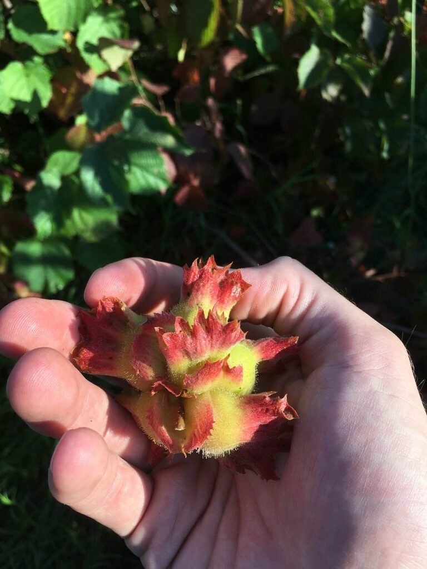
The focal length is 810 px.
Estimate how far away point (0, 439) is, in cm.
28.0
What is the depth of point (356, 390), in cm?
20.1
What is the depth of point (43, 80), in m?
0.239
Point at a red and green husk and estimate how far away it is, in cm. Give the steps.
Position in the image: (193, 373)
Opposite edges: (103, 299), (282, 451)
Size in pixels = √((282 − 103)² + (451 − 299)²) = 235 px
Physical size ≈ 5.8 cm
Depth = focal length × physical size ÷ size in pixels = 810 × 5.8 ÷ 235 = 20.0 cm
